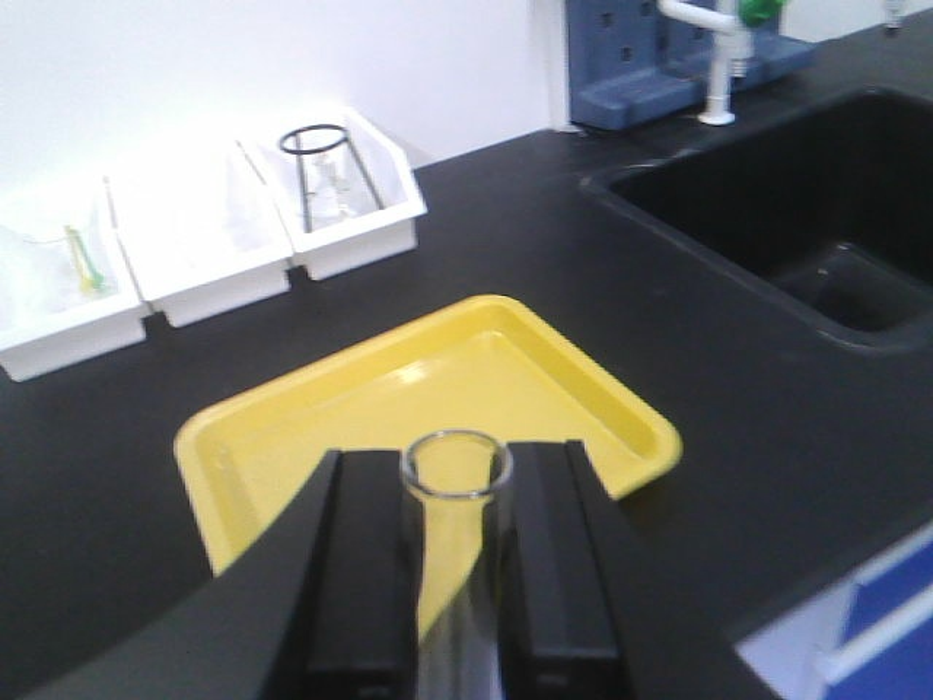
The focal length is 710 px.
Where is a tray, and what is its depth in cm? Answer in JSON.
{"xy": [481, 365], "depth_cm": 66.4}
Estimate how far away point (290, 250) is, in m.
0.768
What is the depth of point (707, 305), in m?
0.696
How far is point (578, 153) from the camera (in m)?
1.016
